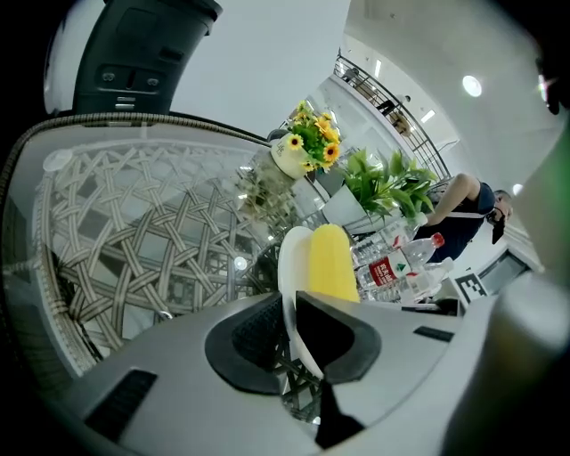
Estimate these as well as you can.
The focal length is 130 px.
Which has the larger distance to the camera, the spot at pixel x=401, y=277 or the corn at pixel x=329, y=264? The spot at pixel x=401, y=277.
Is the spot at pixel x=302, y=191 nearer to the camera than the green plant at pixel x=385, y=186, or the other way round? The green plant at pixel x=385, y=186.
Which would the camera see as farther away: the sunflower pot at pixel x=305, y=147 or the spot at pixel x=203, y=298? The sunflower pot at pixel x=305, y=147.
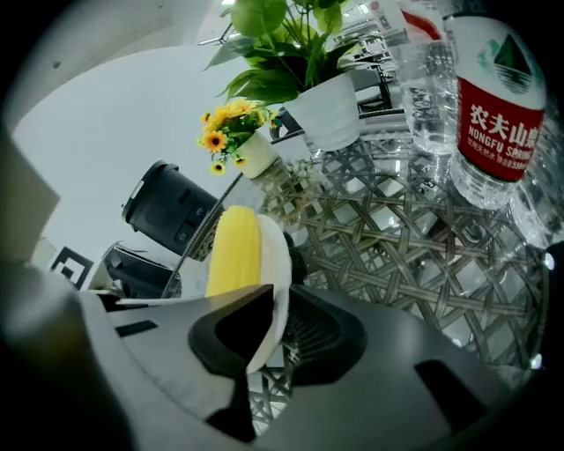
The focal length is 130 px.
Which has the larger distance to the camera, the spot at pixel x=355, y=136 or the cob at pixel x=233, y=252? The spot at pixel x=355, y=136.
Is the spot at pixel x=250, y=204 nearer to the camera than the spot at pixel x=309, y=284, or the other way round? The spot at pixel x=309, y=284.
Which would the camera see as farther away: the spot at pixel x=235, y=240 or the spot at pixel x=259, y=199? The spot at pixel x=259, y=199.
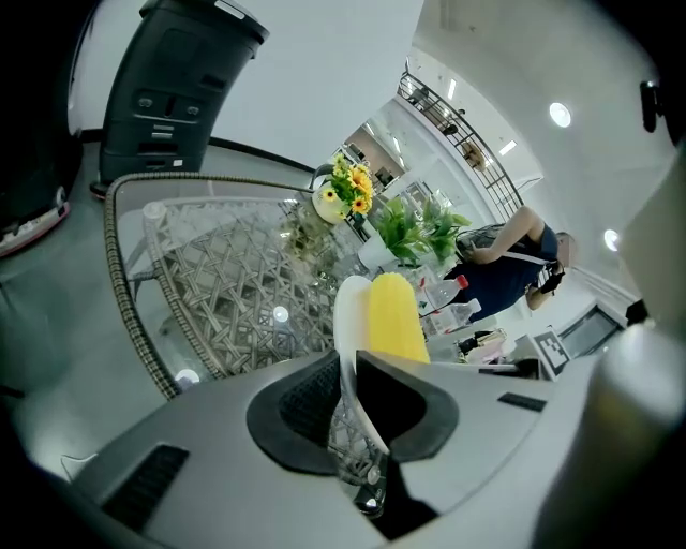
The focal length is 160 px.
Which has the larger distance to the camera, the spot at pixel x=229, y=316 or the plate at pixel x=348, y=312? The spot at pixel x=229, y=316.
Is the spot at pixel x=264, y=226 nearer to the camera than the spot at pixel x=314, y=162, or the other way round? The spot at pixel x=264, y=226.
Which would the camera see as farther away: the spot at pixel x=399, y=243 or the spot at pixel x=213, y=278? The spot at pixel x=399, y=243.
